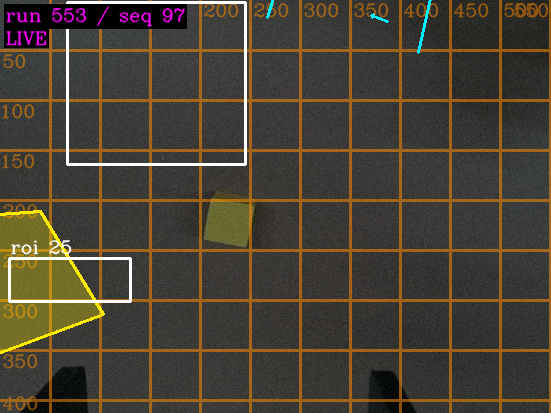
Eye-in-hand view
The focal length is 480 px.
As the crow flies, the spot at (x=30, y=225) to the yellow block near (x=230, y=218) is 26.0cm.
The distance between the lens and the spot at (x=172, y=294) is 60.9cm.
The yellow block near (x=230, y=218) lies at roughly 53.8cm from the camera.
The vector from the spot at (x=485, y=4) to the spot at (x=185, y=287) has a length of 48.3cm.
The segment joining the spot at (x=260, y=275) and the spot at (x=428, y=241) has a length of 21.1cm.
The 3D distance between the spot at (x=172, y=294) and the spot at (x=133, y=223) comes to 10.2cm.
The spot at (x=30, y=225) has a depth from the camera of 58.8cm.
